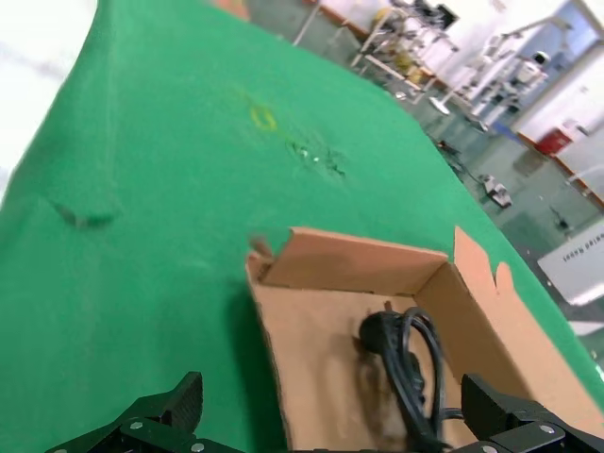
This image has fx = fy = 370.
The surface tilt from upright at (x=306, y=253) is 9 degrees.
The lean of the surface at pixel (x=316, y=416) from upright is 89 degrees.
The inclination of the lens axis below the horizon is 36 degrees.
